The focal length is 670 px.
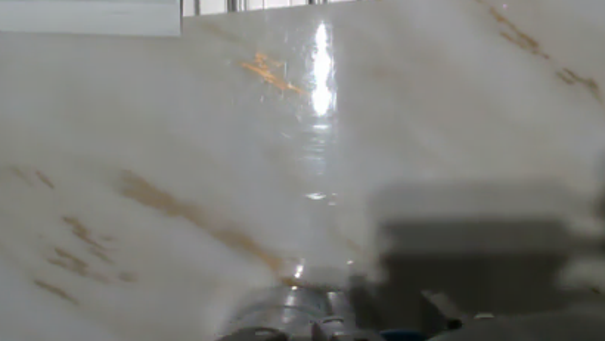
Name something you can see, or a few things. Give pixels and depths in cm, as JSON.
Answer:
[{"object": "rod", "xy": [316, 108], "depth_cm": 36.3}]

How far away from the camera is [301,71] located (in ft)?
1.191

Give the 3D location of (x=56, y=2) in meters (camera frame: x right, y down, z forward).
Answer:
(-0.138, -0.094, 0.367)

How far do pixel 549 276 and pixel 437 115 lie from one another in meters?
0.103

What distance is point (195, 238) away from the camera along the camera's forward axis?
14.53 inches

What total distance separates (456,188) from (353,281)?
0.075m

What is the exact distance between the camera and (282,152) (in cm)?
36.5

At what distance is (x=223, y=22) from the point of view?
36.4 centimetres

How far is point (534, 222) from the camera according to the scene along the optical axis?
36.0 centimetres

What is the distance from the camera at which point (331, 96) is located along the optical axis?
363 mm

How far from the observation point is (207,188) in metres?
0.368

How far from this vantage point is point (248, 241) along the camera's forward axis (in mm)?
368

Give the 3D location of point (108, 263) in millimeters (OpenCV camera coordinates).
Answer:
(-109, 52, 372)

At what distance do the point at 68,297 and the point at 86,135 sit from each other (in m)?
0.092

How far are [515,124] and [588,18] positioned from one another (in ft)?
0.216
